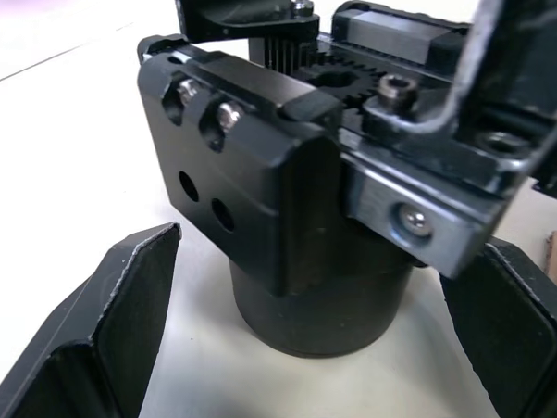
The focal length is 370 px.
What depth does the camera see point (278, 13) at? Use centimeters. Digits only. 7.6
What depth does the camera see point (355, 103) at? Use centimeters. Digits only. 6.5
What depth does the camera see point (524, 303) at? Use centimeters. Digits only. 6.4
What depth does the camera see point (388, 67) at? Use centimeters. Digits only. 6.9
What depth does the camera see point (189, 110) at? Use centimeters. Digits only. 6.3
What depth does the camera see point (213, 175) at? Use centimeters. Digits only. 6.3
